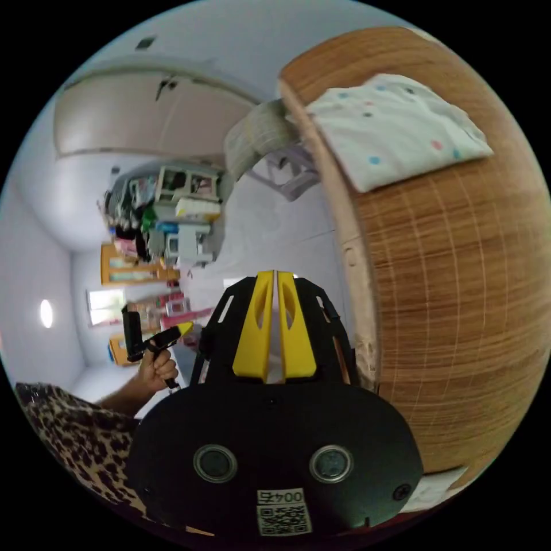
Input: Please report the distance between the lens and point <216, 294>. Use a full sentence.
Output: Point <216, 294> sits 2.354 meters from the camera.
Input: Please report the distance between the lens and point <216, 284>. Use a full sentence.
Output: Point <216, 284> sits 2.331 meters from the camera.
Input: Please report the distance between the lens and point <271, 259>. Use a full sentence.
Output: Point <271, 259> sits 1.470 meters from the camera.
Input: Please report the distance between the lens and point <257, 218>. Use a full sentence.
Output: Point <257, 218> sits 1.549 meters from the camera.
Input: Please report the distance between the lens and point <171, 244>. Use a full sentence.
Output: Point <171, 244> sits 1.894 meters from the camera.
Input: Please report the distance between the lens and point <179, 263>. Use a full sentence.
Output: Point <179, 263> sits 2.047 meters from the camera.
